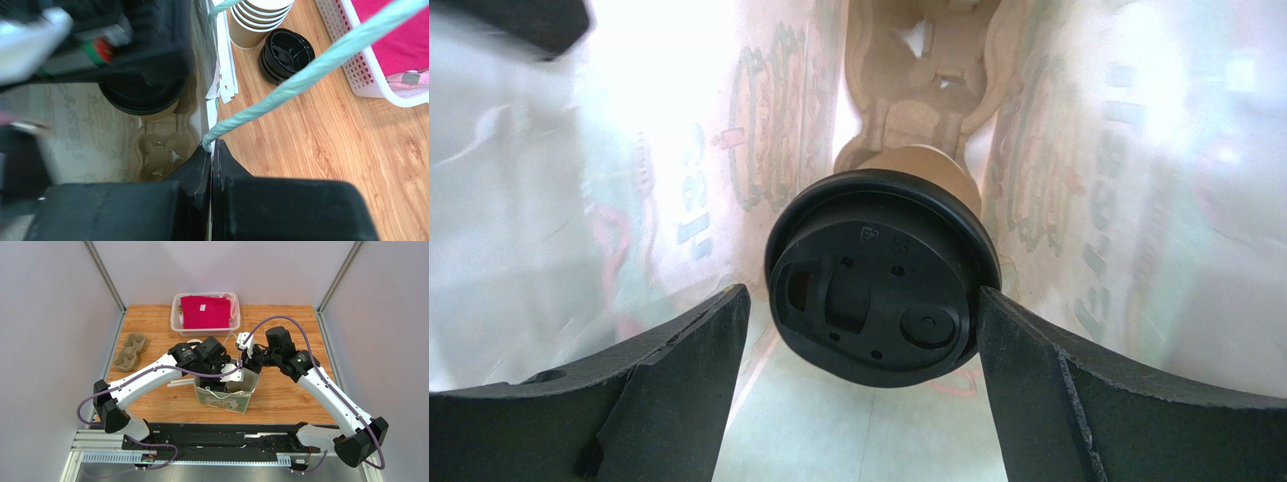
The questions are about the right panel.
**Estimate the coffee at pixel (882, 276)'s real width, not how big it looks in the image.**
about 0.080 m

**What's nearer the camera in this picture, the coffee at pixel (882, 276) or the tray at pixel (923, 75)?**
the coffee

